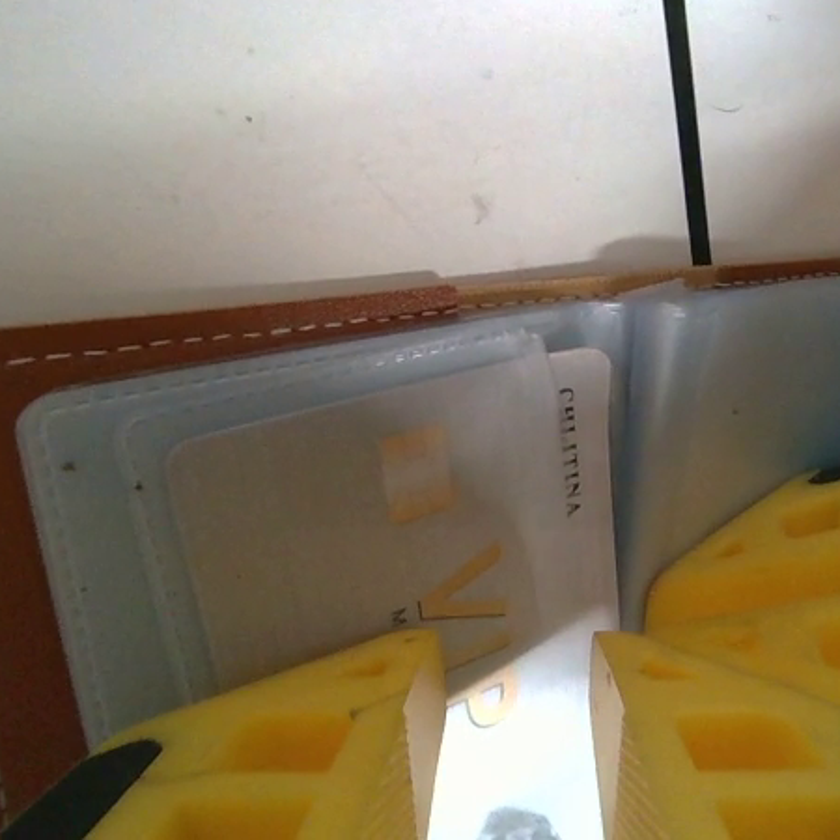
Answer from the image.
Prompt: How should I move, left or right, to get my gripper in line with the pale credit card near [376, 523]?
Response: left

